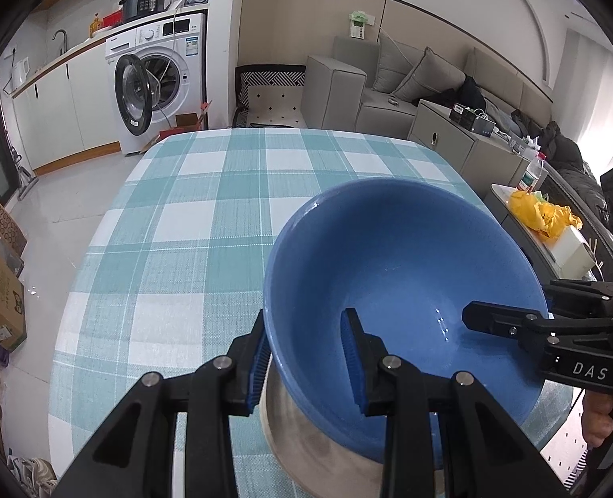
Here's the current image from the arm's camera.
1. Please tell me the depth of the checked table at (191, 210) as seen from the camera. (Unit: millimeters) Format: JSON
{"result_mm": 295}
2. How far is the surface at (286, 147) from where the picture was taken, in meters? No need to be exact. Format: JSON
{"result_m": 0.43}
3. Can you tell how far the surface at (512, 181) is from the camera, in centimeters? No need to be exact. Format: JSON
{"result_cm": 80}
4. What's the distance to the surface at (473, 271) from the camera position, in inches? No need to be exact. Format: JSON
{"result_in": 6}
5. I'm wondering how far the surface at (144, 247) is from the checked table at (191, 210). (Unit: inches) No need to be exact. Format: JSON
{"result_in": 3}
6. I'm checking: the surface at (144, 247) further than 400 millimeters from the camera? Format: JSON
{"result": false}
